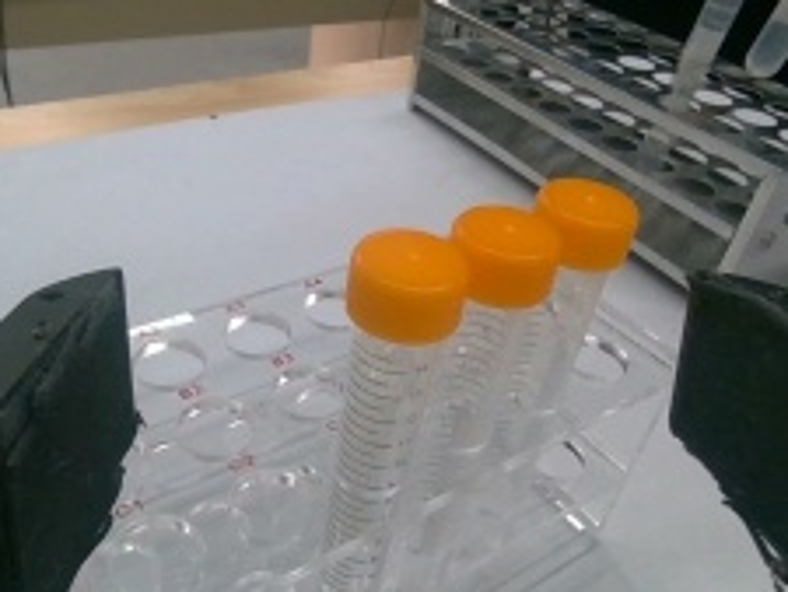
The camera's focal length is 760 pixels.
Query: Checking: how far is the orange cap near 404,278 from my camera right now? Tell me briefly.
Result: The orange cap near 404,278 sits about 0.126 m away.
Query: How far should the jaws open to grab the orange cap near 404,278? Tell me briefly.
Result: About 0.020 m across.
